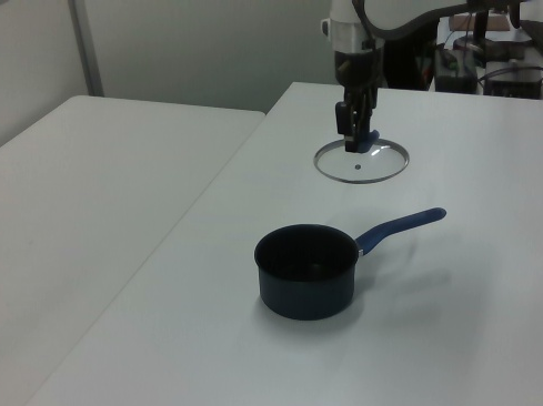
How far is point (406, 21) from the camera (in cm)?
92.2
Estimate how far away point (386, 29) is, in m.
0.937
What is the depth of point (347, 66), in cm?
109.4
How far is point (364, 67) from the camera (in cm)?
108.9
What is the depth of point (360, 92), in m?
1.133
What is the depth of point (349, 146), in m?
1.178
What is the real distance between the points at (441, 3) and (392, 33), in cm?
7.6
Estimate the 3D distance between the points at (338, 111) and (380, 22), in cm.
20.3
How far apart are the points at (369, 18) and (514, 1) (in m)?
0.188
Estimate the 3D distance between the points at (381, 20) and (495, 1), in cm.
14.8
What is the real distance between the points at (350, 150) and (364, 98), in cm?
9.3
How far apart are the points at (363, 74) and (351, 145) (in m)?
0.127
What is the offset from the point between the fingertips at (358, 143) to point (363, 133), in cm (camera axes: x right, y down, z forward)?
1.2, -2.1, 1.5
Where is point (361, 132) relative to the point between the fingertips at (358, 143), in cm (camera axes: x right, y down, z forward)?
0.8, -2.3, 1.5
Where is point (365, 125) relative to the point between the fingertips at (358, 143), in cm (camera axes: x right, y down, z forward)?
1.4, -3.2, 0.3
